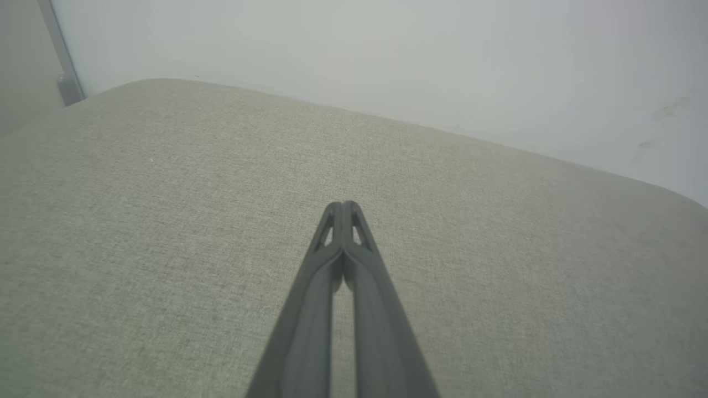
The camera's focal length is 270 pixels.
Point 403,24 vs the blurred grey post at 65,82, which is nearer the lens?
Point 403,24
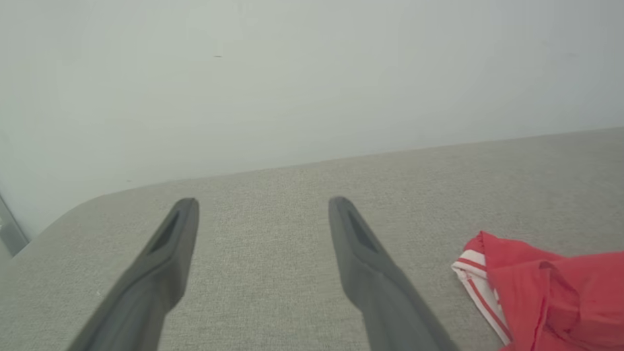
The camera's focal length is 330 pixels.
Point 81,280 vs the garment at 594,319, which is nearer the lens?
The garment at 594,319
